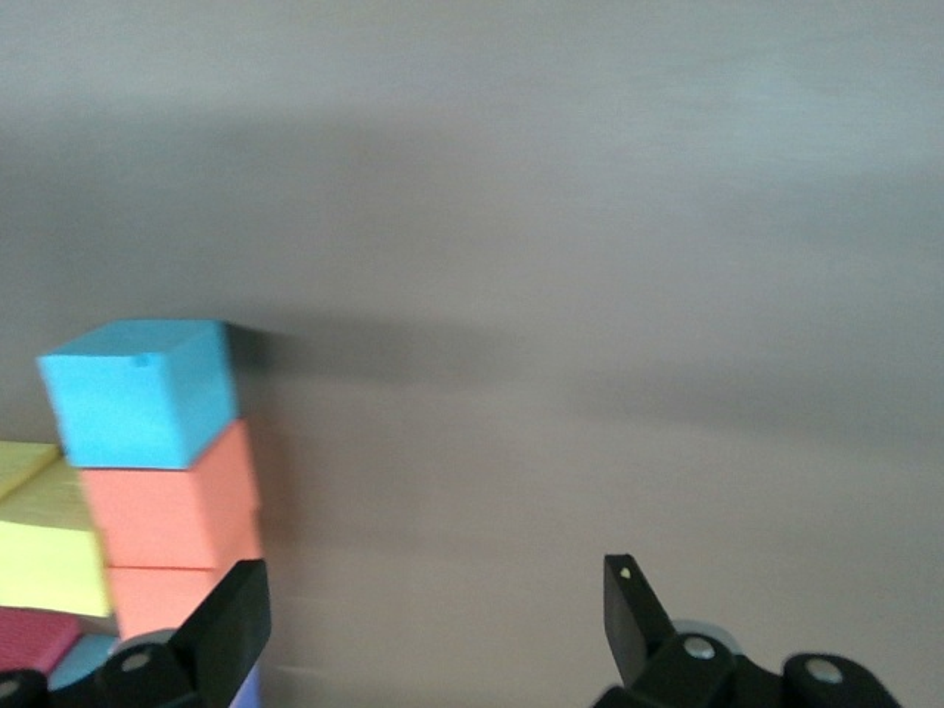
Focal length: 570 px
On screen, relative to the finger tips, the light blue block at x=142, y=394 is higher.
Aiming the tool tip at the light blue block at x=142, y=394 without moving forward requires 14.5 cm to the left and 3.0 cm up.
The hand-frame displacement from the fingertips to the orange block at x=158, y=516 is 15.1 cm to the left, 3.7 cm down and 12.5 cm forward.
